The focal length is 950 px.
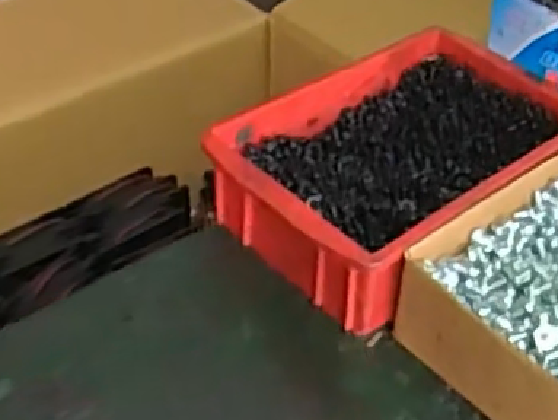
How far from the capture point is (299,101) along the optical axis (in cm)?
53.4

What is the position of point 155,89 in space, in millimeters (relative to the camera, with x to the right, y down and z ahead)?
(-116, -114, 909)

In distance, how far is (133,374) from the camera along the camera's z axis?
0.453 meters

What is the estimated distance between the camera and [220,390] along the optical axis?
0.450 m

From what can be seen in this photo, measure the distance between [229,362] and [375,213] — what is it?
0.343 ft

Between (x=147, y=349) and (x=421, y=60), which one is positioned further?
(x=421, y=60)

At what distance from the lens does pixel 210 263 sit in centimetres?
51.1

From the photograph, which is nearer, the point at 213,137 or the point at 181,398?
the point at 181,398

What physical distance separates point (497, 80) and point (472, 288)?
176 millimetres

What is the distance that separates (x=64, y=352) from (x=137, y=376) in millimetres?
38

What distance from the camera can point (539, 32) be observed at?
544 mm

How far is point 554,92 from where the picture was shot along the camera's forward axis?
0.551m

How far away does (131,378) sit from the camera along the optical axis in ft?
1.480

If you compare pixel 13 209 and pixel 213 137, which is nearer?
pixel 213 137

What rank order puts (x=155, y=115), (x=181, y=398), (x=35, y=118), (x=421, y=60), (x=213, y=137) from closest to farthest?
(x=181, y=398) < (x=213, y=137) < (x=421, y=60) < (x=35, y=118) < (x=155, y=115)

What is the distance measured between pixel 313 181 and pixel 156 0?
0.540 m

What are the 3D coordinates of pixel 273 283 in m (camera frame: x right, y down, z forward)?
(-0.003, 0.038, 0.501)

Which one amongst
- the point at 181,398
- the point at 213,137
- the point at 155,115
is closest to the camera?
the point at 181,398

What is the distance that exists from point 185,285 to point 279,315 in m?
0.052

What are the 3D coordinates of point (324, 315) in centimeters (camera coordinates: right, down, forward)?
(2.3, 5.3, 47.9)

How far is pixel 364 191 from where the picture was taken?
502 millimetres

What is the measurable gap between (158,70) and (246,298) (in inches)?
17.88

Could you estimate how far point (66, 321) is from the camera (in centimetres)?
47.7
